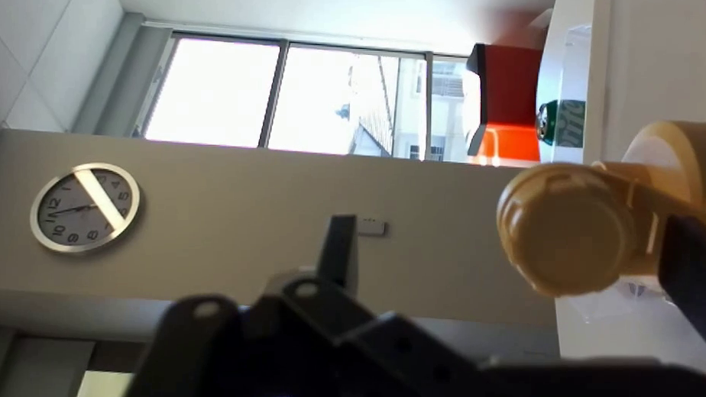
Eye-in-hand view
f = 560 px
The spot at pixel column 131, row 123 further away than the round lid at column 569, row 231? yes
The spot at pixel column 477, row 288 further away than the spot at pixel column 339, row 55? no
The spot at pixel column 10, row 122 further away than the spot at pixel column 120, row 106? no
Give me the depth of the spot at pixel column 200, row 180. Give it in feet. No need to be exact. 9
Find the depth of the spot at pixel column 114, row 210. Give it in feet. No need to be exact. 9
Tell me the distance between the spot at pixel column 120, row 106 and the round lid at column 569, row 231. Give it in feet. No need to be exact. 16
